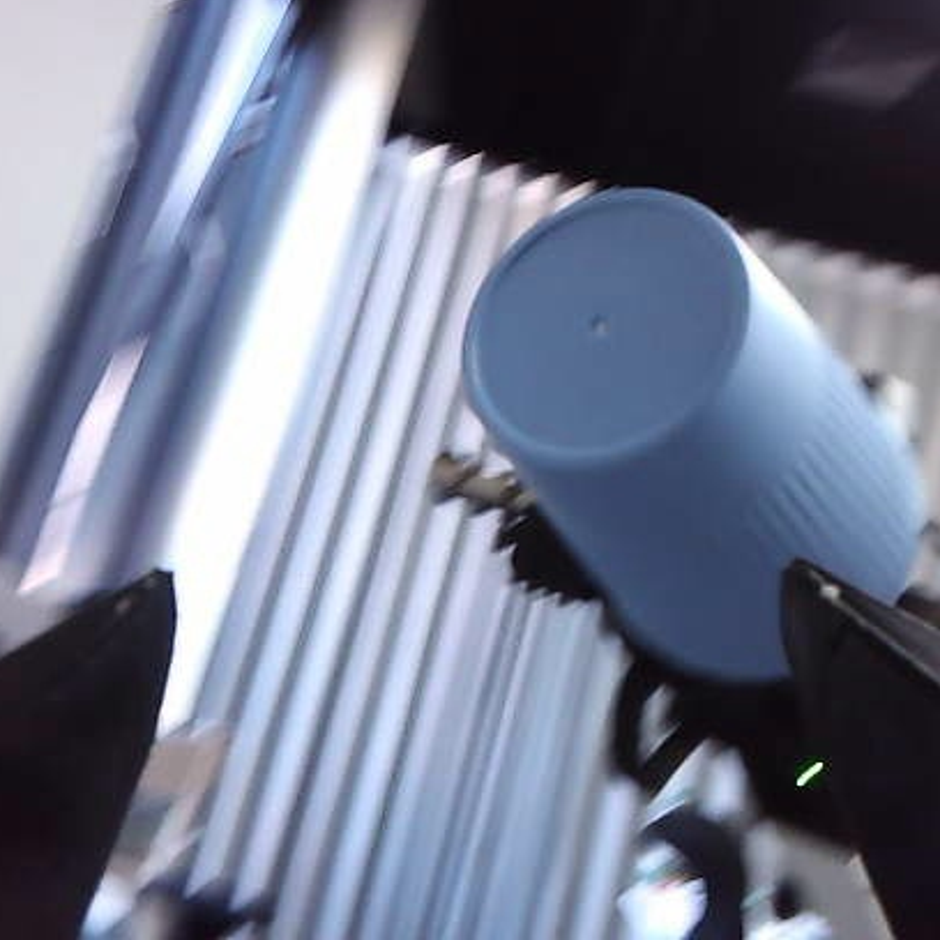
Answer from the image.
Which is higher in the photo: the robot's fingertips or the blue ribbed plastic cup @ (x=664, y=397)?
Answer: The blue ribbed plastic cup @ (x=664, y=397)
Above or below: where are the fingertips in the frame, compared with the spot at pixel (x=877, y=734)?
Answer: Above
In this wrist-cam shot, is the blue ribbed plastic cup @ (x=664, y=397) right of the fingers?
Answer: Yes
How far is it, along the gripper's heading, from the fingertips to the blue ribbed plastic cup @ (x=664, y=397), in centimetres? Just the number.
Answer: 8.5
